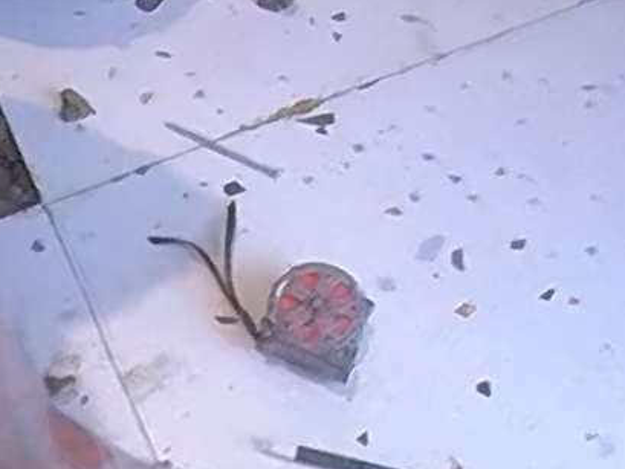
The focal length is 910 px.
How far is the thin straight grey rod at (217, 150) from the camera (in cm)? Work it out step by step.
Endpoints: (164, 123), (279, 175)
Actual size ≈ 9.8 cm
Size in pixels = √((279 - 164)² + (175 - 123)²) = 126 px
Distance from the camera = focal length · actual size / size in pixels = 910 · 9.8 / 126 = 70.8 cm
